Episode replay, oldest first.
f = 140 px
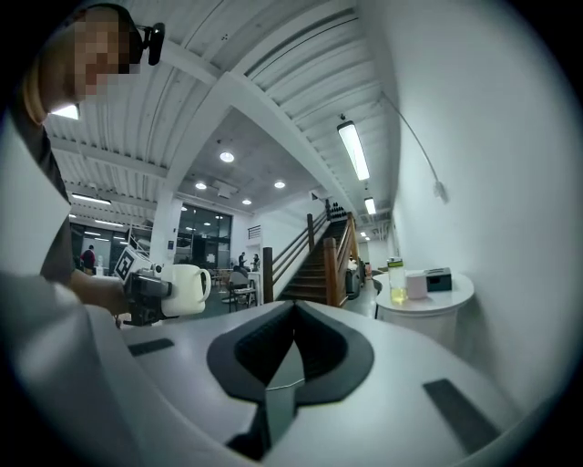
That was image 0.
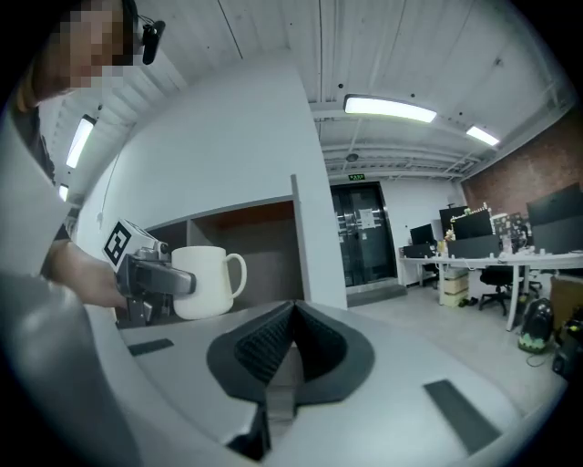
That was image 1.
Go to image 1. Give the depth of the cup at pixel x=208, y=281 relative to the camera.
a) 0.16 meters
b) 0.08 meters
a)
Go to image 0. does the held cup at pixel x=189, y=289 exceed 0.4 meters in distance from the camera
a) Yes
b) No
b)
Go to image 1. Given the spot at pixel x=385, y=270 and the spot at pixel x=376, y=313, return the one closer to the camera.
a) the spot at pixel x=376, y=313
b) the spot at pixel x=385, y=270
a)
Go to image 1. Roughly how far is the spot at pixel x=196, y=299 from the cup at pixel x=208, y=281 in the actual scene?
0.03 meters
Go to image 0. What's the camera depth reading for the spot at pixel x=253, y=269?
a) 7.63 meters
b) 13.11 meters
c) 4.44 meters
a)
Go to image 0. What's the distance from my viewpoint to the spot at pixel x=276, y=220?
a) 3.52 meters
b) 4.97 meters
a)
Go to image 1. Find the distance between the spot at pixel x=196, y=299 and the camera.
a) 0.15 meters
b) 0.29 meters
a)
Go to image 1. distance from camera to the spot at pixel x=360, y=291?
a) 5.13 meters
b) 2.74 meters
b)
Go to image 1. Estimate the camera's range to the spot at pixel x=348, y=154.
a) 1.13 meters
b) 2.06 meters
b)
